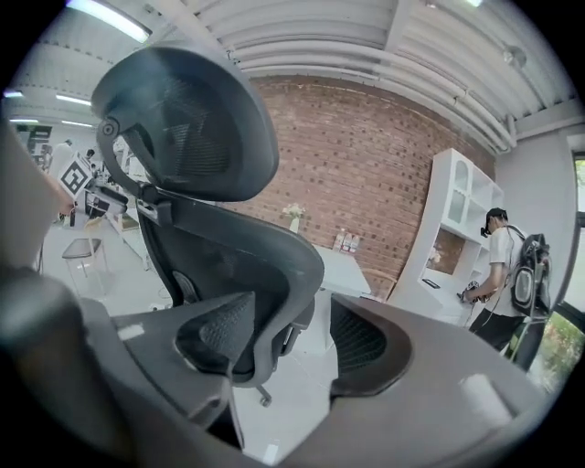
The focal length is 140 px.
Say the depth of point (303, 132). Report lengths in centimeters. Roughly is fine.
Approximately 120 centimeters.
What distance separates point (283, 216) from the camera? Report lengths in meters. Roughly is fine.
Approximately 1.38 meters.
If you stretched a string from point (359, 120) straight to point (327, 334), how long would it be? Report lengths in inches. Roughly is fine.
Approximately 81 inches.
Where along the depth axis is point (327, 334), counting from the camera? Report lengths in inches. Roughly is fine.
Approximately 41 inches.
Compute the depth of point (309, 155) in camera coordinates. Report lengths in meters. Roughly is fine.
Approximately 1.23 meters.
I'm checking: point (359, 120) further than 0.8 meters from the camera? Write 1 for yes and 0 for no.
1
